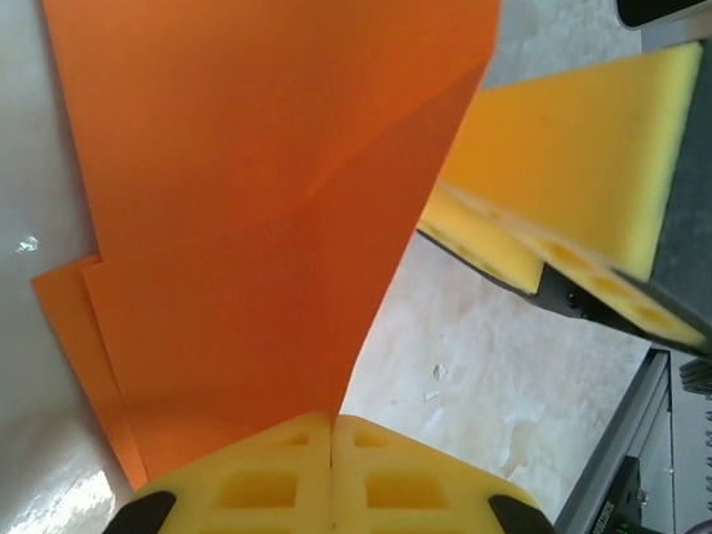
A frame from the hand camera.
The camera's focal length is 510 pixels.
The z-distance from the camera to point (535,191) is 8.4 centimetres.
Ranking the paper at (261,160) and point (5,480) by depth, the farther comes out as the paper at (261,160).
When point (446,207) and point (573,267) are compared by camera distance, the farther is point (446,207).
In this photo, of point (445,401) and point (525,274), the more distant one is point (445,401).
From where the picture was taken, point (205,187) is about 11.4 centimetres away.
